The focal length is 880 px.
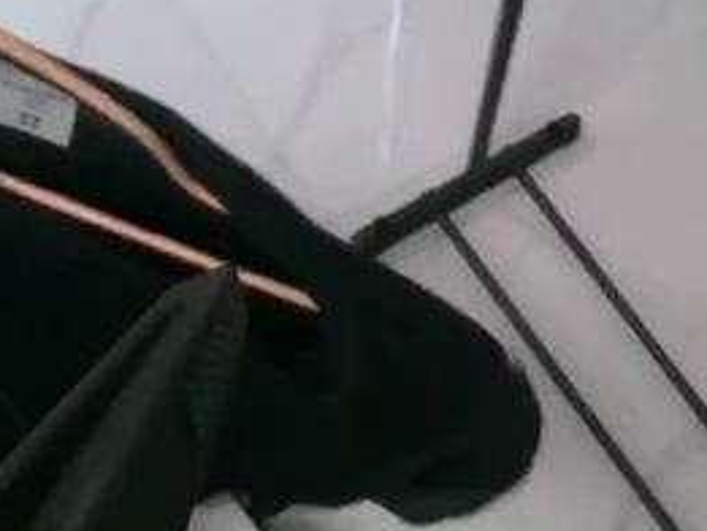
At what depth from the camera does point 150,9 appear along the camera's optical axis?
1420 millimetres

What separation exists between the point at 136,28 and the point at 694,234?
35.32 inches

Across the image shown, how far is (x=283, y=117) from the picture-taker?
135.2cm

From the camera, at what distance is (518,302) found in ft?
4.07

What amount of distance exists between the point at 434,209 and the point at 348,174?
14.3 centimetres

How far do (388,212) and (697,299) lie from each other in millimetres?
472

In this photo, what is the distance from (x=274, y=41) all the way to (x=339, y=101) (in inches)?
5.57

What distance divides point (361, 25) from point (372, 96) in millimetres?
127

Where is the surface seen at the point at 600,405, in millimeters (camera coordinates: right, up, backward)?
(344, -194, -1182)

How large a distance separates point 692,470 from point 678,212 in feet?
1.30

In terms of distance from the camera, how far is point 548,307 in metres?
1.24

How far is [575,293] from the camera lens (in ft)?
4.08

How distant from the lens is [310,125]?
1.35 metres

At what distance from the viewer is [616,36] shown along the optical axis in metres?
1.41

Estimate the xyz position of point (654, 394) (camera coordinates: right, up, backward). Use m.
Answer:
(0.425, -0.181, -1.187)

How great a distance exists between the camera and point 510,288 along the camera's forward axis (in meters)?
1.25

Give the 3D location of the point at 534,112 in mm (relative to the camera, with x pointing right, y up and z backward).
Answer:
(286, 239, -1360)

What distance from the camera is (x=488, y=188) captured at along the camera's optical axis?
1.29 metres
